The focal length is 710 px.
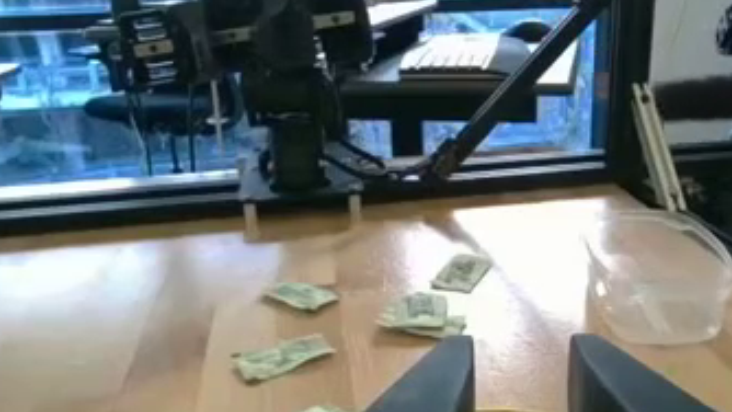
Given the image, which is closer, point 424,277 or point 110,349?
point 110,349

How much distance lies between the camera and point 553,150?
910 millimetres

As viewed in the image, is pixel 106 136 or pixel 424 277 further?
pixel 106 136

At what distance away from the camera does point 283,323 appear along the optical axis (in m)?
0.538

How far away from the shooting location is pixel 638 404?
0.076m

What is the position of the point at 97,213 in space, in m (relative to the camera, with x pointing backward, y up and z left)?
(-0.775, -0.010, 0.274)

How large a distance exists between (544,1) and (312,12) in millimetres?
2888

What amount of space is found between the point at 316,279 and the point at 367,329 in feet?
0.336

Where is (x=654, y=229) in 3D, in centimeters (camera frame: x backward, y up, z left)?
(-59.7, -2.0, -25.3)

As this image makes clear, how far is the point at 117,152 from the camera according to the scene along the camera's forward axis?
10.881ft

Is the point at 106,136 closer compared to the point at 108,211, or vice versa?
the point at 108,211

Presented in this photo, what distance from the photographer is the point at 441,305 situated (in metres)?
0.543

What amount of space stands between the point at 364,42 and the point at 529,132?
1.893 feet

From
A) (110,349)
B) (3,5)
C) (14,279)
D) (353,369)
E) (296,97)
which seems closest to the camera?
(353,369)

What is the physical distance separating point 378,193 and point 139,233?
0.815 ft

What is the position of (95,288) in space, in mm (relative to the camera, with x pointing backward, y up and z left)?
(-628, -71, 226)

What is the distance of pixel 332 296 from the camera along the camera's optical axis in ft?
1.874

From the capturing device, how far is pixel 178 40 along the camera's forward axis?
1.911 ft

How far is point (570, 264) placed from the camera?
0.601m

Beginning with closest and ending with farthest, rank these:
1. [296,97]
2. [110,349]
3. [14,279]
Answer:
[110,349]
[14,279]
[296,97]

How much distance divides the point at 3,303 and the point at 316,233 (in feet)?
0.888

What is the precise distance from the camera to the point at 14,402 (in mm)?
467

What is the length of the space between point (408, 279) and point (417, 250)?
0.222 ft
